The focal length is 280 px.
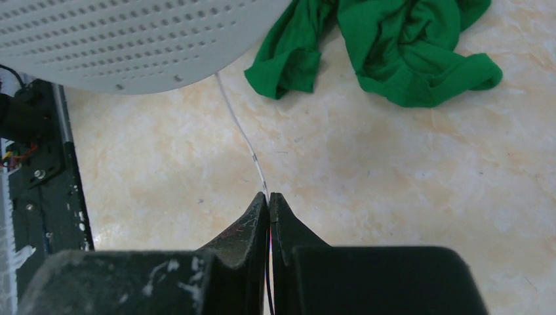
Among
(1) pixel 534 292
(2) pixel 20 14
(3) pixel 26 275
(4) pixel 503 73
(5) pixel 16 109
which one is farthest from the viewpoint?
(5) pixel 16 109

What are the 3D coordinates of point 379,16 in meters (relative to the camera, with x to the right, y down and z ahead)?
(0.113, -0.159, 0.312)

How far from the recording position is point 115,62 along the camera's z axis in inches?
4.18

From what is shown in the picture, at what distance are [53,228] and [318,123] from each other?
404mm

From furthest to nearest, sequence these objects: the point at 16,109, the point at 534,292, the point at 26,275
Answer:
the point at 16,109 → the point at 26,275 → the point at 534,292

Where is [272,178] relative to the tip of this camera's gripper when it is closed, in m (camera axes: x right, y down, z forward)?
(-0.003, 0.002, 0.194)

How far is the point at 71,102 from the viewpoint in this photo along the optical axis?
1.547 ft

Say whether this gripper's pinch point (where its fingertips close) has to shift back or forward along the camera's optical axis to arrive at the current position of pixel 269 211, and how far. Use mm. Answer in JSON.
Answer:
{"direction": "back", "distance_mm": 28}

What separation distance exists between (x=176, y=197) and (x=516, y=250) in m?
0.374

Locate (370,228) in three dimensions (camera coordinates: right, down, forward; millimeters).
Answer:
(98, 72, 299)

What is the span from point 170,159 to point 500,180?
386 millimetres

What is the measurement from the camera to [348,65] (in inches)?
14.10

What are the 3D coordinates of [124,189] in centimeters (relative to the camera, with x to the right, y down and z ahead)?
(-21.5, 4.2, 39.5)

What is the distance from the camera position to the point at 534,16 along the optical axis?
317 millimetres

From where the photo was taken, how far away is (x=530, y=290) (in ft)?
0.823

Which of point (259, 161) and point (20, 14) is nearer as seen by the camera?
point (20, 14)

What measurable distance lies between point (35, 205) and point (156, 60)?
461 mm

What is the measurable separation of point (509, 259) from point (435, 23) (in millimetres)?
252

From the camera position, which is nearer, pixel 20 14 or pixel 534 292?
pixel 20 14

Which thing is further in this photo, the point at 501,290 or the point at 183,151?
the point at 183,151

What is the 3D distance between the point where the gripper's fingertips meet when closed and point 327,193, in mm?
183

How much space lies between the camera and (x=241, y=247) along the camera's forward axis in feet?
0.260

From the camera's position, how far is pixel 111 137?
1.402 feet

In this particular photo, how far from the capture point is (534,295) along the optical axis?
0.818 ft

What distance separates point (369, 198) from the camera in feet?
1.011

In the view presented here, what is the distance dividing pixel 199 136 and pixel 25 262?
0.994 ft

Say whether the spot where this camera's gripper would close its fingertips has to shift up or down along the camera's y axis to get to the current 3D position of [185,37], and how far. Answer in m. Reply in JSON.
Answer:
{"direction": "up", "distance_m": 0.061}
